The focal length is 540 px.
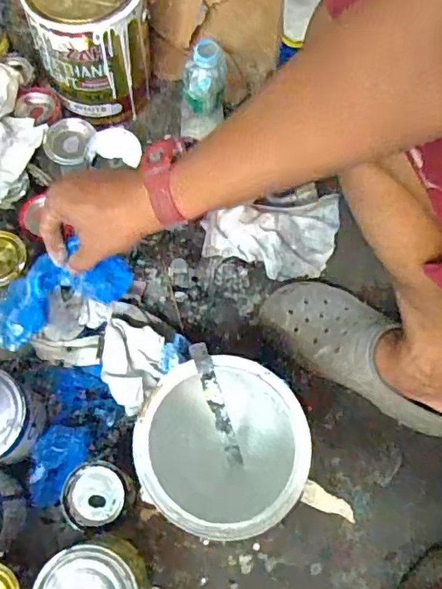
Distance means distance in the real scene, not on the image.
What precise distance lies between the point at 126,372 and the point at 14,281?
0.182m

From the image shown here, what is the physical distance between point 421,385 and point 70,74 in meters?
0.606

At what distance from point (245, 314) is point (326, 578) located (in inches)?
13.52

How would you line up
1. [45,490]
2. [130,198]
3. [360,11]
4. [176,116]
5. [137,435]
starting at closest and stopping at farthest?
[360,11]
[130,198]
[137,435]
[45,490]
[176,116]

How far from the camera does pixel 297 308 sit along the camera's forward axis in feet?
2.383

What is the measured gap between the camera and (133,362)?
714 mm

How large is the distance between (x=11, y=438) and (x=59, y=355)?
0.469ft

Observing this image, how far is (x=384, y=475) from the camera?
2.333ft

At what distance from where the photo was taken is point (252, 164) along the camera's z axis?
1.260ft

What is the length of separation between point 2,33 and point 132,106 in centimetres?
23.0

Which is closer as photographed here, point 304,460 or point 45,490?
point 304,460

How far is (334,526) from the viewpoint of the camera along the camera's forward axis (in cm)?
68.5

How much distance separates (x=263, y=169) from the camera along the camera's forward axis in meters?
0.381

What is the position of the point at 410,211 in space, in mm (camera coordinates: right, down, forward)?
(161, -72, 479)

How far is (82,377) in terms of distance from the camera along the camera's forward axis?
2.280 ft

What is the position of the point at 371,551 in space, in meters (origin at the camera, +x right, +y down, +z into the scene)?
(0.180, 0.312, 0.681)

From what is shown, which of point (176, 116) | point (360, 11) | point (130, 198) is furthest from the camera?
point (176, 116)

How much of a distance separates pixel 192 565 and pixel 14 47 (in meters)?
0.774

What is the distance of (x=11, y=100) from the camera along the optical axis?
74.9 cm

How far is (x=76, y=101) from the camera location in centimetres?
79.6

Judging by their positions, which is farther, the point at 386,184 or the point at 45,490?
the point at 45,490

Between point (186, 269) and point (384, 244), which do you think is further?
point (186, 269)

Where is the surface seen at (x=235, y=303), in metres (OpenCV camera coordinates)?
(0.018, 0.012, 0.772)
